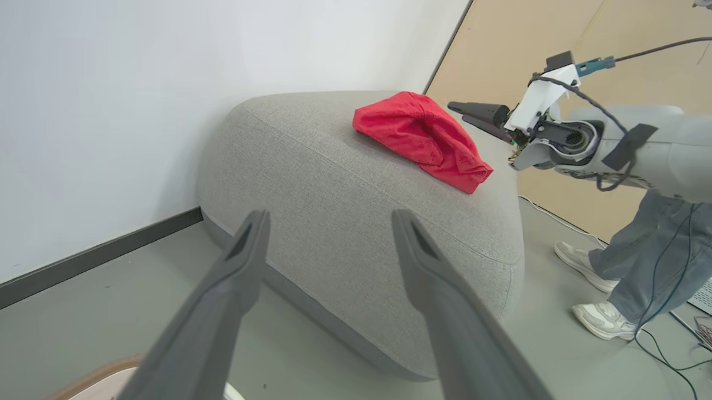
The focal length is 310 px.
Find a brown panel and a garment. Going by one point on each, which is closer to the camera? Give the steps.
Brown panel: pixel (564, 7), depth ≈ 138.5 cm
Garment: pixel (422, 137), depth ≈ 45.2 cm
Comparison: 45.2 < 138.5
Answer: garment
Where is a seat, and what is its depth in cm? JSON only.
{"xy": [343, 195], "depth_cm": 43.8}
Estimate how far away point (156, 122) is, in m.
0.479
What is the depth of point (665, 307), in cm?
86.2
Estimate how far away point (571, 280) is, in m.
1.146
